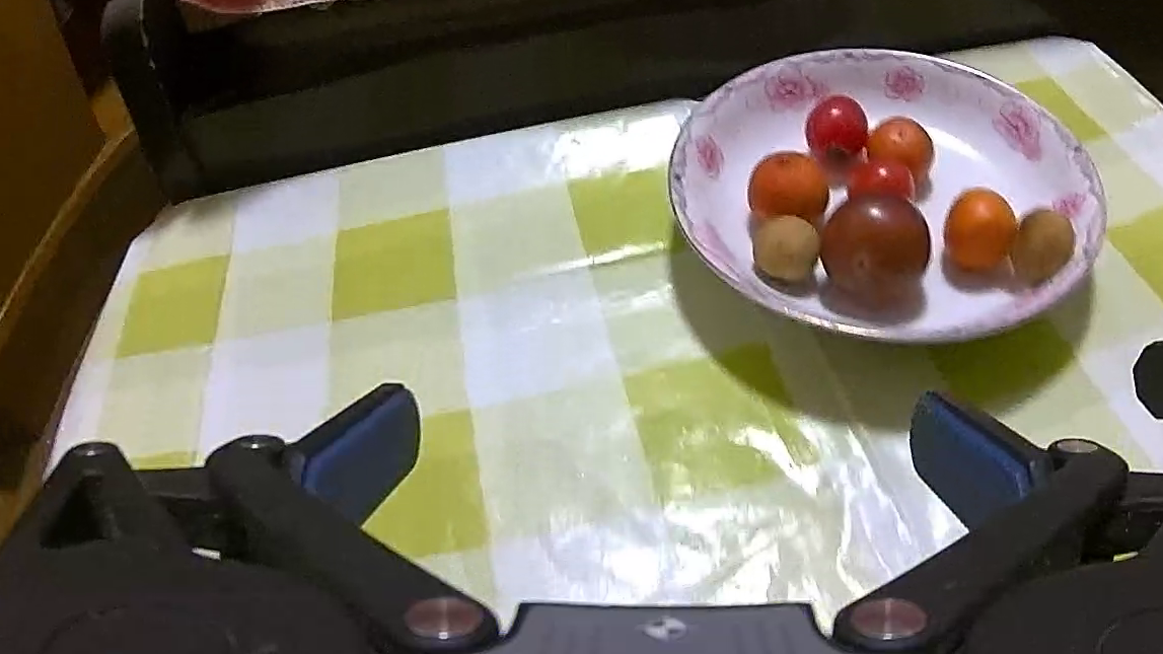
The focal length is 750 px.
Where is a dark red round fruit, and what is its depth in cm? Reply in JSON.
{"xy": [836, 130], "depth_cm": 32.8}
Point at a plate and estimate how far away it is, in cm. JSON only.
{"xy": [993, 134], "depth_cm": 33.5}
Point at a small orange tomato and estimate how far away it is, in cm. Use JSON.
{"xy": [982, 225], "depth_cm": 27.3}
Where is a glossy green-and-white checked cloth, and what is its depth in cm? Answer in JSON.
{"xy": [633, 436], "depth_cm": 25.1}
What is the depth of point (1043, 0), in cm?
40.7
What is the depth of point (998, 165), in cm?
32.6
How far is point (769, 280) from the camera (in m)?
0.286
